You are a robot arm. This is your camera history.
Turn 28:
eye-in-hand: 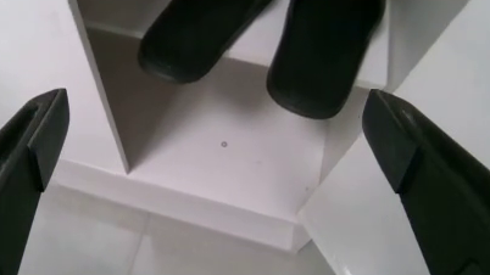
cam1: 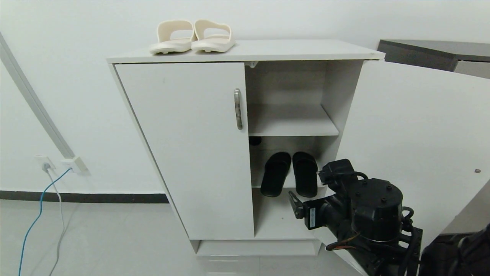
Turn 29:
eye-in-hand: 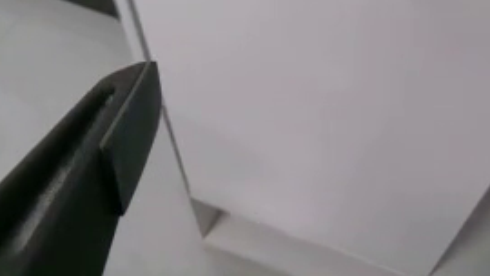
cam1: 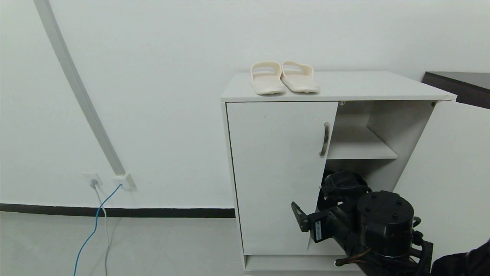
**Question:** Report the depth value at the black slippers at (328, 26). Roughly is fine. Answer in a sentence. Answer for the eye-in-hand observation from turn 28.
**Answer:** From the look of it, the black slippers at (328, 26) are 0.39 m from the camera.

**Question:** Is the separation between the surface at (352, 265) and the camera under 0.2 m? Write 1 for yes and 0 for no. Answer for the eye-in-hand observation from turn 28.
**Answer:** 0

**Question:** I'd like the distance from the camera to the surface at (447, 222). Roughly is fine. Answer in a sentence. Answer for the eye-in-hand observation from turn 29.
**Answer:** The z-distance from the camera to the surface at (447, 222) is 0.48 m.

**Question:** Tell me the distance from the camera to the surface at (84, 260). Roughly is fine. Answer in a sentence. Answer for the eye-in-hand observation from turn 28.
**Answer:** The surface at (84, 260) sits 0.65 m from the camera.

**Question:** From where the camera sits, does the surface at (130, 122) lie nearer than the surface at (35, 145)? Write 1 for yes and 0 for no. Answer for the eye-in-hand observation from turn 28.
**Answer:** 0

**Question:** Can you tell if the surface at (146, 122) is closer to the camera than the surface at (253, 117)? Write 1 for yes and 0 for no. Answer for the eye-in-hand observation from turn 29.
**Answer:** 1

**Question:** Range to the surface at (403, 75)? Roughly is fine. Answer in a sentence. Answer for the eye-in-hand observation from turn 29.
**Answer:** The camera sees the surface at (403, 75) at a depth of 0.35 m.

